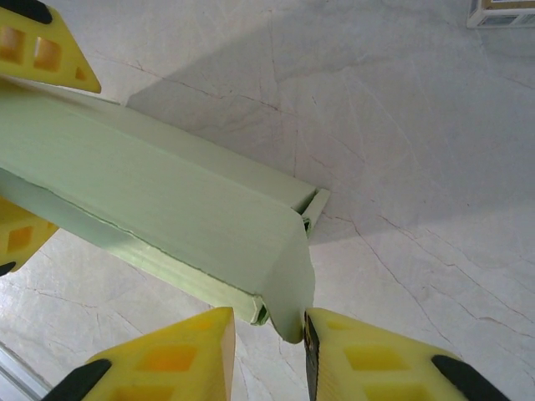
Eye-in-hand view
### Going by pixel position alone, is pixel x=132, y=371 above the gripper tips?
no

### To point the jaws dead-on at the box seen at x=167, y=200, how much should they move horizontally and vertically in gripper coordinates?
left by 26 millimetres and up by 36 millimetres

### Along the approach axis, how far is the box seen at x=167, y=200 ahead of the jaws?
approximately 8 millimetres

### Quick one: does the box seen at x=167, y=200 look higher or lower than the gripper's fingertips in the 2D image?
higher

